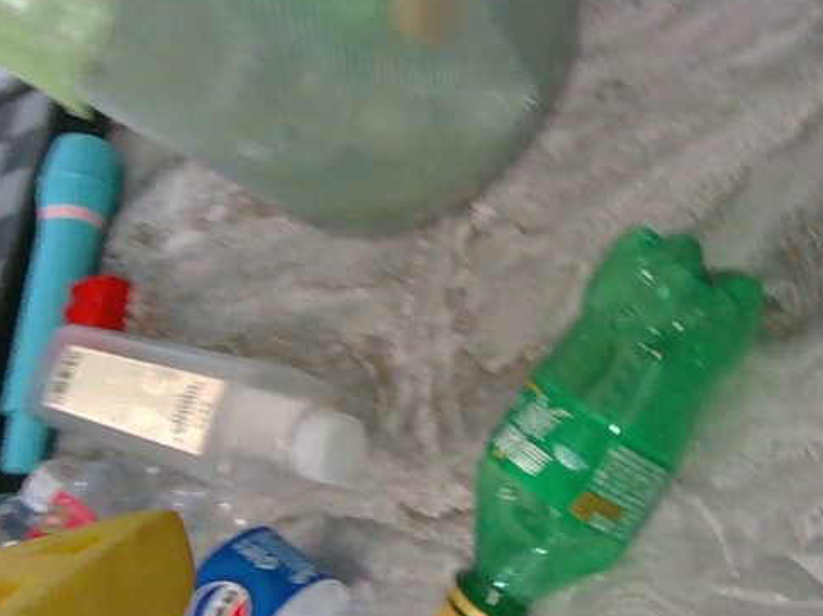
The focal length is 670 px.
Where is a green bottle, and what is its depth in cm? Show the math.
Location: (603, 425)
Endpoints: (511, 409), (656, 501)
Apparent span = sqrt((656 - 511)^2 + (501 - 409)^2) = 172 px
Actual span ≈ 5.5 cm
Distance = focal length * actual span / apparent span = 670 * 5.5 / 172 = 21.4 cm
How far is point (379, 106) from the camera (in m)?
0.264
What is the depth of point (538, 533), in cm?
21.1
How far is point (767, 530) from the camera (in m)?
0.228
